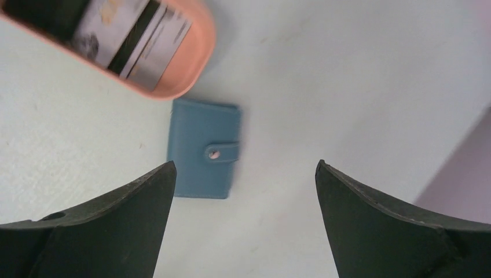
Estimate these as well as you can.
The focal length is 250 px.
Width-wise, the blue card holder comes in at 7.8 centimetres.
In this image, the depth of the blue card holder is roughly 27.0 centimetres.
